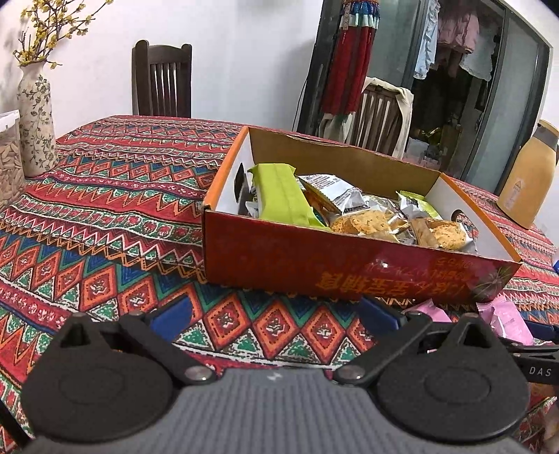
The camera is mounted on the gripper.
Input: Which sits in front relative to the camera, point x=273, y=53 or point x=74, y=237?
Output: Point x=74, y=237
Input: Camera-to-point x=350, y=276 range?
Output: 7.5 inches
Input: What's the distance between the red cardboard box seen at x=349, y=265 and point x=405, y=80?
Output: 80.9 inches
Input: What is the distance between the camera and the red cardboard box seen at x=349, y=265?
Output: 7.2 inches
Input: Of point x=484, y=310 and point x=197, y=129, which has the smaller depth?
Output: Point x=484, y=310
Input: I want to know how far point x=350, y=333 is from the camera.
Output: 7.3 inches
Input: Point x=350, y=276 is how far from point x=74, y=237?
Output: 10.3 inches
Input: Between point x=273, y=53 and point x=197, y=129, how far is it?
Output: 54.9 inches
